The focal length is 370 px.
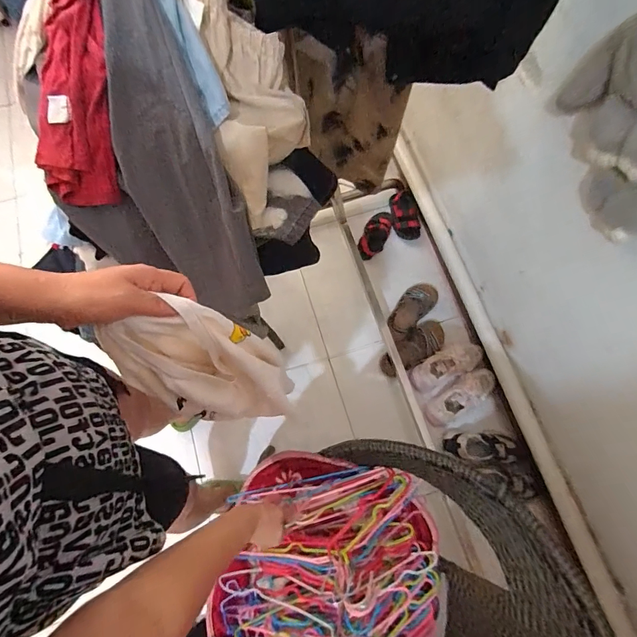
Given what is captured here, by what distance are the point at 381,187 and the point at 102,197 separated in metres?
1.022

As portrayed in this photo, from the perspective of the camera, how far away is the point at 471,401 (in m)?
1.156

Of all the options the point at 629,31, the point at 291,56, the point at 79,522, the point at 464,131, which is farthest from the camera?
the point at 464,131

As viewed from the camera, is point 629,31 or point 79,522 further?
point 629,31

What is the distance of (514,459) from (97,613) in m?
1.121

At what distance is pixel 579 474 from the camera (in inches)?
40.34

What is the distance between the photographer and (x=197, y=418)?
1.166 m

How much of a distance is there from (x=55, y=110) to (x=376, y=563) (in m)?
0.883

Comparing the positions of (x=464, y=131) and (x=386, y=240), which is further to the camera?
(x=386, y=240)

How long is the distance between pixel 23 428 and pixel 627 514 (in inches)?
49.43

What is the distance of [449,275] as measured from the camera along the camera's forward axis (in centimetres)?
129.7

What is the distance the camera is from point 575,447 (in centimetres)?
103.5

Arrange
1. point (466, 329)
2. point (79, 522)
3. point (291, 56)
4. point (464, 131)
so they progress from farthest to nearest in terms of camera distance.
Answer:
point (466, 329) > point (464, 131) > point (291, 56) > point (79, 522)

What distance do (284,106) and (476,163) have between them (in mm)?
655

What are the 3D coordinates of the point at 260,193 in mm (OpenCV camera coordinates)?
(-89, -191, 572)

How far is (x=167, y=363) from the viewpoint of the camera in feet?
1.431

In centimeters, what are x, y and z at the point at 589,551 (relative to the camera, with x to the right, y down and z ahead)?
(67.4, 57.8, 92.8)

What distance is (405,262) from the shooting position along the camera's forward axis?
1.322 meters

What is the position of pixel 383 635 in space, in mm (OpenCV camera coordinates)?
(105, 517, 609)

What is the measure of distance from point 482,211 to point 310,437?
0.857 meters

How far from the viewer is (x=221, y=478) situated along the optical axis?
44.97 inches

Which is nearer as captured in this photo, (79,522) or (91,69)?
(79,522)

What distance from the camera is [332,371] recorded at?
4.047ft
